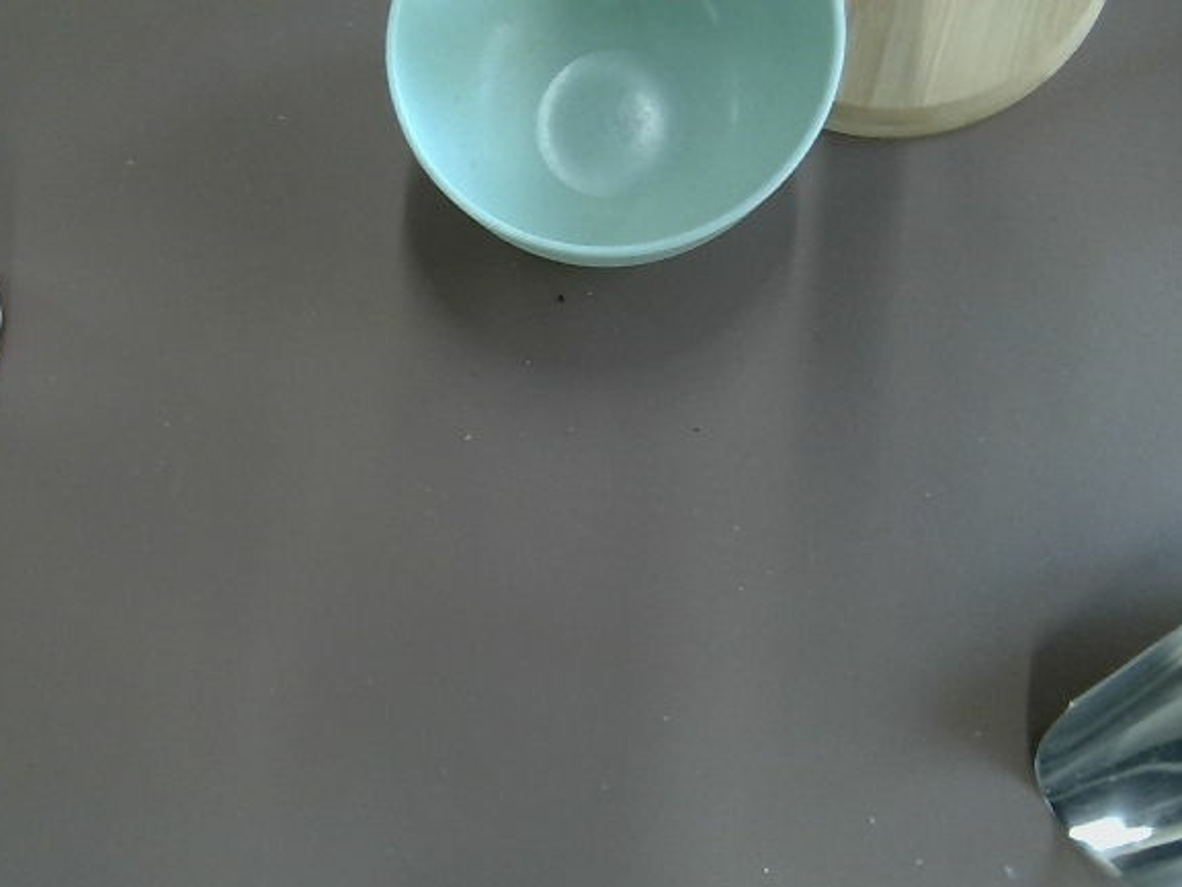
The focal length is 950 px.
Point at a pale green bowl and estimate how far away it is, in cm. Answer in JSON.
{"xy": [607, 132], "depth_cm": 32.8}
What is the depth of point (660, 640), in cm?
31.6
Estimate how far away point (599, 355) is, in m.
0.327
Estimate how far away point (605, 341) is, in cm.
32.7
